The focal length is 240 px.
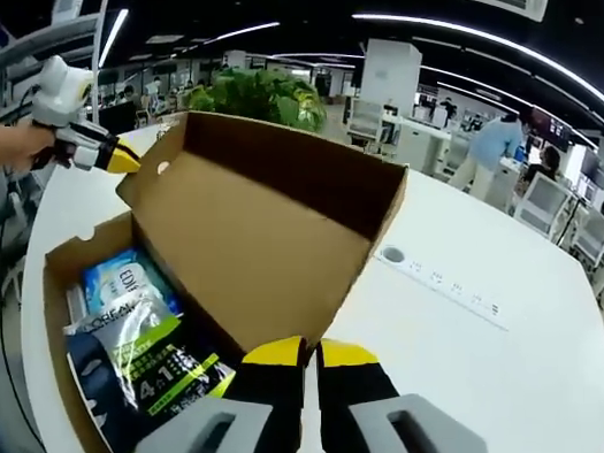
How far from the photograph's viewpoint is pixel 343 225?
0.188 m

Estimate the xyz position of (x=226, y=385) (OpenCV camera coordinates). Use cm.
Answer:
(-5.4, 11.0, 13.6)

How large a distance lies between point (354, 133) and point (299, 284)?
129.09 inches

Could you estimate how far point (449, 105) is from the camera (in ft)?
13.620

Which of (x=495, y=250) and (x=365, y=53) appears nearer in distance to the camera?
(x=495, y=250)

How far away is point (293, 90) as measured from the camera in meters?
0.532

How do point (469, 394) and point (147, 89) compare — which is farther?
point (147, 89)

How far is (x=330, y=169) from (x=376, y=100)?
5.680 m

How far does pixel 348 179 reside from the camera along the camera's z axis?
18.9 centimetres

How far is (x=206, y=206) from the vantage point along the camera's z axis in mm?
238

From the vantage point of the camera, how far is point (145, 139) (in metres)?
0.981

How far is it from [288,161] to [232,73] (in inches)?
15.83

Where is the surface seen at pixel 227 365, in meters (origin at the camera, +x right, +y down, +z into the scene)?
(-0.057, 0.103, 0.154)

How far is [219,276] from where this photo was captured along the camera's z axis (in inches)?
7.48

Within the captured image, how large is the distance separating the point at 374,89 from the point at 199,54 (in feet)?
14.788

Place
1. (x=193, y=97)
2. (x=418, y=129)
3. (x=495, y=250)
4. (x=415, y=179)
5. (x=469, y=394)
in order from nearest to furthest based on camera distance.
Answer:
(x=469, y=394) < (x=495, y=250) < (x=193, y=97) < (x=415, y=179) < (x=418, y=129)

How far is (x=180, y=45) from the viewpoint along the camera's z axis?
4.283m

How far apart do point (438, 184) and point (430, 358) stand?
70.4 centimetres

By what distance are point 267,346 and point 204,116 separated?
286mm

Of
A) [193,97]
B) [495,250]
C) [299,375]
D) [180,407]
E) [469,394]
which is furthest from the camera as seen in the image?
[193,97]

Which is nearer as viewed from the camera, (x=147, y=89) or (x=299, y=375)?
(x=299, y=375)

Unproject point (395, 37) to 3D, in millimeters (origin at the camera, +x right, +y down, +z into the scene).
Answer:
(2005, -4213, 3854)

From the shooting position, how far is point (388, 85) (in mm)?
4587
